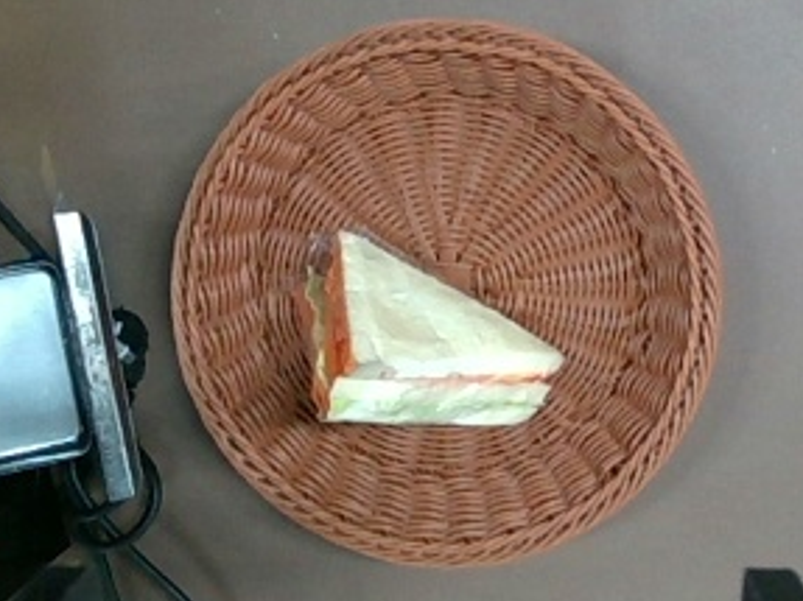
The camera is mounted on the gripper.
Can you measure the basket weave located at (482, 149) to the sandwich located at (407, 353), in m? 0.140
